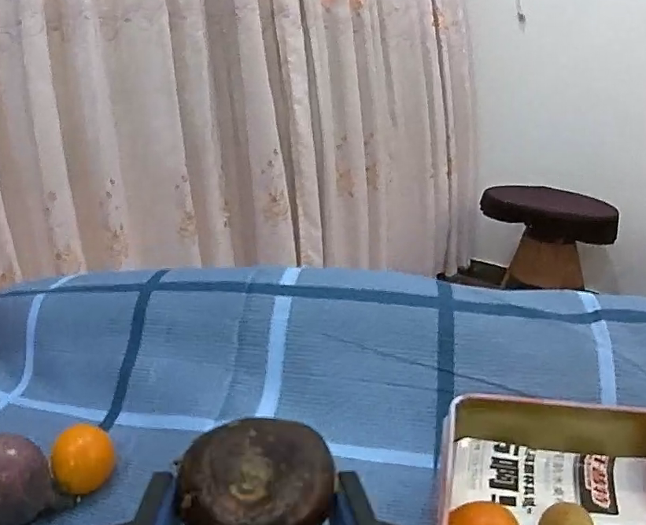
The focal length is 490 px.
The camera sees the point at (627, 421) at a depth of 20.2 centimetres.
The point at (552, 252) has a depth from the camera of 184.6 centimetres.
The camera is separated from the point at (526, 64) by 213.7 centimetres.
Of the point at (194, 464) and the point at (385, 444), nearest the camera position is the point at (194, 464).
